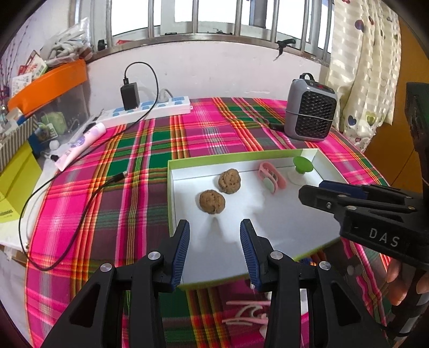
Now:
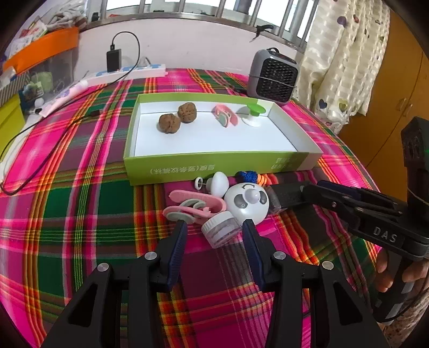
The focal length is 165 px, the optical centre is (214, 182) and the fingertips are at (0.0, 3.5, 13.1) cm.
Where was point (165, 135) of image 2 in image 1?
[209, 215]
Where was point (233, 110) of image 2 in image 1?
[278, 168]
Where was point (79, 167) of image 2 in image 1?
[115, 259]
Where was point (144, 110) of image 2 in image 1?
[178, 177]
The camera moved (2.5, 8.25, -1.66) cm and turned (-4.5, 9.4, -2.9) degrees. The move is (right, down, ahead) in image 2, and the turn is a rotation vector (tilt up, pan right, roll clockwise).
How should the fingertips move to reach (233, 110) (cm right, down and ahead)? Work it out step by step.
Match in image 1: (278, 168)
Lens distortion: too large to triangulate
Depth ≈ 26.5 cm
Right of the camera ≈ 3.3 cm
Down from the camera ≈ -12.3 cm
From the fingertips = (right, down, depth) - fingertips = (3.3, -12.3, 26.5) - (0.0, 3.5, 13.1) = (3.3, -15.8, 13.4) cm
Between the fingers? no
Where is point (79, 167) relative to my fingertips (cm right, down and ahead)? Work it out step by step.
Match in image 1: (115, 259)
Lens distortion: too large to triangulate
Depth ≈ 14.2 cm
Right of the camera ≈ -15.5 cm
Down from the camera ≈ -1.6 cm
From the fingertips = (right, down, depth) - fingertips = (-15.5, -1.6, 14.2) - (0.0, 3.5, 13.1) = (-15.5, -5.1, 1.1) cm
Between the fingers? no
